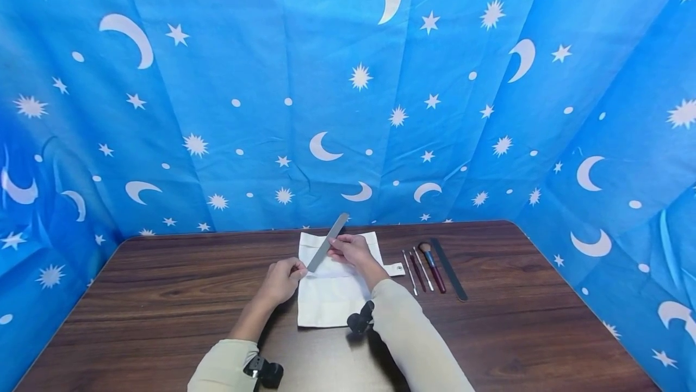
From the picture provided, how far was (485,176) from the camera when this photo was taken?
2.037 ft

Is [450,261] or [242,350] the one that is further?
[450,261]

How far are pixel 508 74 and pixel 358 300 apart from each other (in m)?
0.55

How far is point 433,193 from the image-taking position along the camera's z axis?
63.3cm

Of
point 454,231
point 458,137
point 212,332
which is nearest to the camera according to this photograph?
point 212,332

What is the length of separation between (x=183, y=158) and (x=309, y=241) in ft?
1.09

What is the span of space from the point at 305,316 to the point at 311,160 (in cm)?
33.3

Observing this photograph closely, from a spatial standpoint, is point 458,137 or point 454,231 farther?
point 454,231

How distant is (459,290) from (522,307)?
0.389ft

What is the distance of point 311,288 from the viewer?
1.746ft

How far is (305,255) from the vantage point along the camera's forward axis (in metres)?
0.60

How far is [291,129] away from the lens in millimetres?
495

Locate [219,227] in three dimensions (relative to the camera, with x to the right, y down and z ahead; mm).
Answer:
(-309, 87, 647)

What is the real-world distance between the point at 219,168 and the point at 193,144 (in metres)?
0.07

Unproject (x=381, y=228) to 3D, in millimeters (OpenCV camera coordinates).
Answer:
(97, 97, 684)

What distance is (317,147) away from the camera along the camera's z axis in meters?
0.51

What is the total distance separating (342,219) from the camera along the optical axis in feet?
2.02

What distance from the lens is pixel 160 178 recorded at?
1.787ft

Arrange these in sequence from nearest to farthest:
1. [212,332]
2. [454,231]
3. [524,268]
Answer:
[212,332] → [524,268] → [454,231]

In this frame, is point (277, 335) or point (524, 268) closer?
point (277, 335)

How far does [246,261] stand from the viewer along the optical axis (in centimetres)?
59.2

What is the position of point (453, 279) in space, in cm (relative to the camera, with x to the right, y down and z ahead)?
(23.7, 20.0, 56.3)

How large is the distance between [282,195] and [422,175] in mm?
320
